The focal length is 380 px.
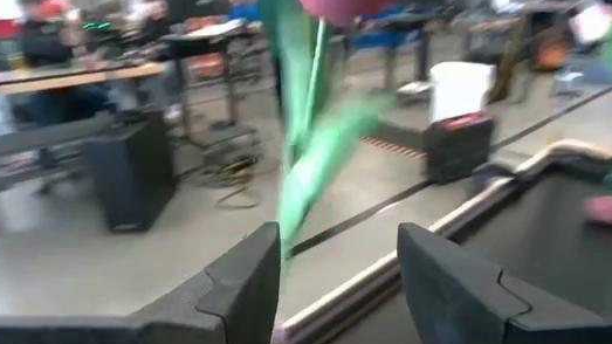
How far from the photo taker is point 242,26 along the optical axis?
9.753ft

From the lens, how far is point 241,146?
131.65 inches

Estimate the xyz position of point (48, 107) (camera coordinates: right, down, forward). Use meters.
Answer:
(-1.676, -0.423, 2.445)

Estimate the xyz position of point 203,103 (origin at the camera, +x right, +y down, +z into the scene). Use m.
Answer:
(-1.172, -0.778, 4.308)

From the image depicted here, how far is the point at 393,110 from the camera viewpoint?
4.11m

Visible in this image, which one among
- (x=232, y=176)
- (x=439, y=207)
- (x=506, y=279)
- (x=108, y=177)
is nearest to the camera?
(x=506, y=279)

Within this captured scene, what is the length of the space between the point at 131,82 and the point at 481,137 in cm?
231.8

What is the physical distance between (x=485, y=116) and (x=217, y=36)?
199.9 cm

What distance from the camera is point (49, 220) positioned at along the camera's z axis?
7.483 ft

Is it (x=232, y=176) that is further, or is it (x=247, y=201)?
(x=232, y=176)

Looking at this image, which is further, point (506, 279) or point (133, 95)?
point (133, 95)

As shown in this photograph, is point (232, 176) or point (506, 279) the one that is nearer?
point (506, 279)

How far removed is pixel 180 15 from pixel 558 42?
472.1 centimetres

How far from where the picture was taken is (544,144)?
9.522 ft

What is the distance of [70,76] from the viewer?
212.7 cm

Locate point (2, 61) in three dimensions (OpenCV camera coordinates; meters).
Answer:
(-1.806, -0.659, 2.234)

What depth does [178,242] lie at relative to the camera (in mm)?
2002

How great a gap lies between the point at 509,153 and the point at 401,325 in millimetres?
2813

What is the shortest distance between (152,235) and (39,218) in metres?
0.84

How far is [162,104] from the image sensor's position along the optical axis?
8.765ft

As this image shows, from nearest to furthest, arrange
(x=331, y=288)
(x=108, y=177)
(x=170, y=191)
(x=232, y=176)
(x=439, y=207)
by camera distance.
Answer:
(x=331, y=288)
(x=108, y=177)
(x=439, y=207)
(x=170, y=191)
(x=232, y=176)

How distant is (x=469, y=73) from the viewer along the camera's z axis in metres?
2.94

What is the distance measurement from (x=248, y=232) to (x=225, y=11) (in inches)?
77.01
